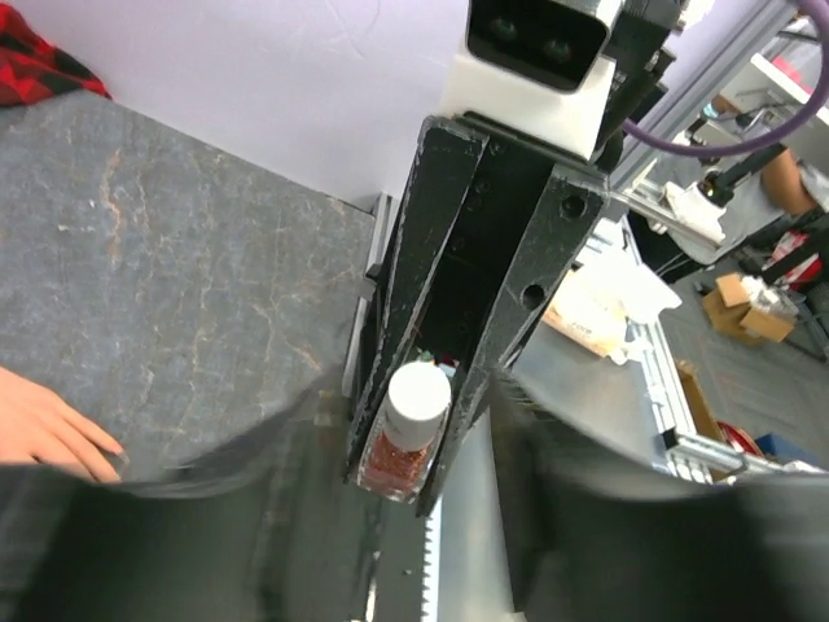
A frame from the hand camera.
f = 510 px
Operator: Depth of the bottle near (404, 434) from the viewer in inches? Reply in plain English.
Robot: The z-distance from the camera to the bottle near (404, 434) is 5.3 in.
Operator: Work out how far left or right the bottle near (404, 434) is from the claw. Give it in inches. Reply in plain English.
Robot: The off-center distance of the bottle near (404, 434) from the gripper centerline is 0.1 in left.
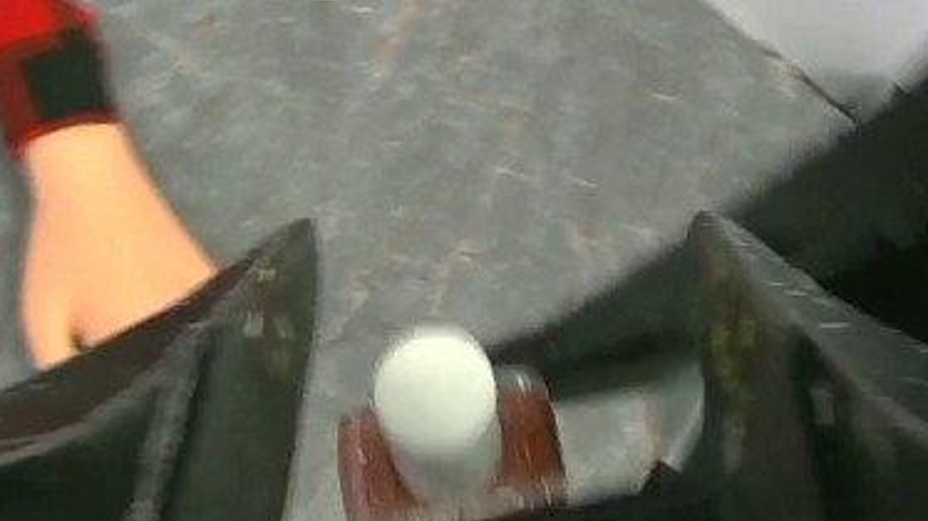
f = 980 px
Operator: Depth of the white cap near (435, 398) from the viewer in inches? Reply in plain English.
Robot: The z-distance from the camera to the white cap near (435, 398) is 4.7 in.
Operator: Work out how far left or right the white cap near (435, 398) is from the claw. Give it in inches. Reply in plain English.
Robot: The off-center distance of the white cap near (435, 398) from the gripper centerline is 0.3 in left.
